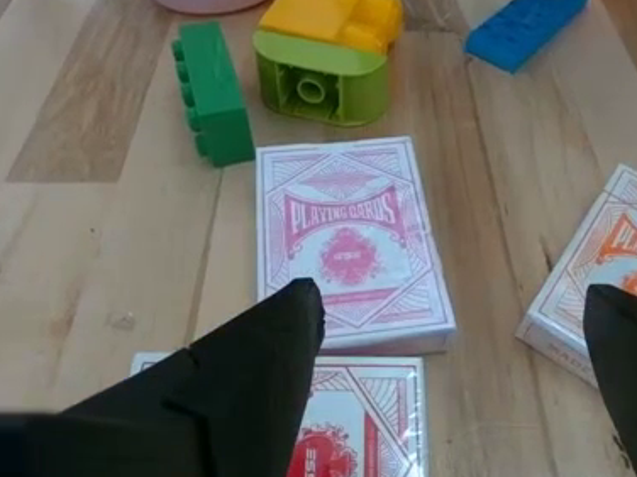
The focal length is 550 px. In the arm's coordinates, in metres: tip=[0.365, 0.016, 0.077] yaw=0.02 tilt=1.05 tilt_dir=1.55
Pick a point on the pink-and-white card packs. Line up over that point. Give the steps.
Pink-and-white card packs: pixel (351, 239)
Where the gripper would land: (420, 426)
Offset right in the picture: about -0.025 m
Offset up in the picture: about 0.068 m
Picture right, in the arm's axes = (cos(yaw), sin(yaw)) = (cos(0.02), sin(0.02)) = (1.000, 0.020)
Picture up, in the arm's axes = (-sin(yaw), cos(yaw)) = (-0.020, 1.000)
Move = offset right * picture right + offset up * picture up = -0.025 * (1.000, 0.020) + 0.068 * (-0.020, 1.000) = (-0.026, 0.068) m
Target = tip + move = (0.365, 0.016) + (-0.026, 0.068) = (0.339, 0.084) m
Distance to move = sqrt((-0.026)^2 + 0.068^2) = 0.073 m
Lined up before moving (within 0.02 m)? 0.073 >= 0.02, so no
